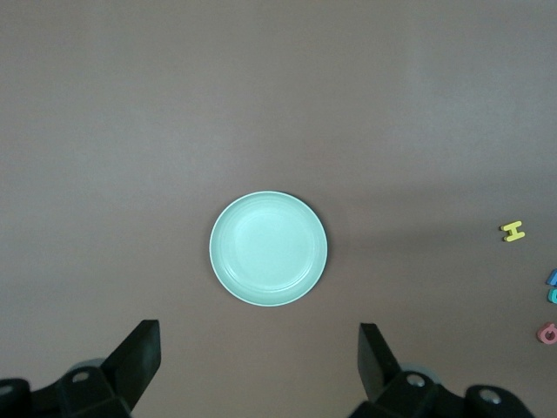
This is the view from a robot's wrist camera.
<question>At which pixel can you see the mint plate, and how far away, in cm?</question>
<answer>column 267, row 249, 59.2 centimeters</answer>
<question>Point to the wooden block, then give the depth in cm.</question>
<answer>not visible</answer>
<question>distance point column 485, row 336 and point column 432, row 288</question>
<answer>13.7 centimeters</answer>
